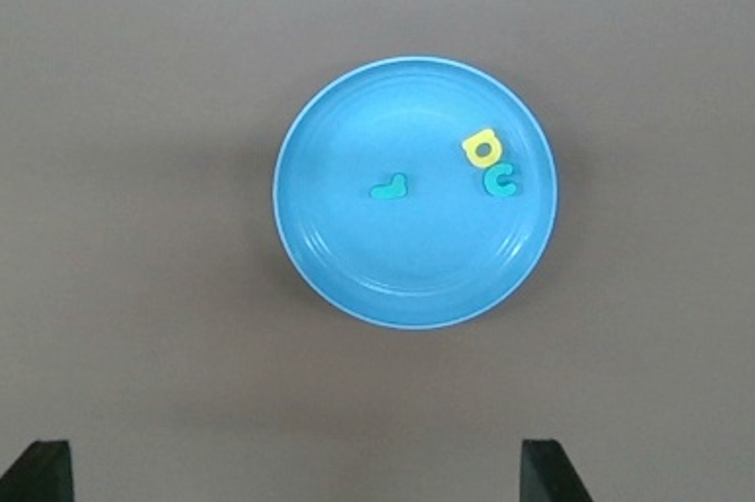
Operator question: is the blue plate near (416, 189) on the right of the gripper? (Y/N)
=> Y
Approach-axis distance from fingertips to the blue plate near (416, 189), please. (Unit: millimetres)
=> 386
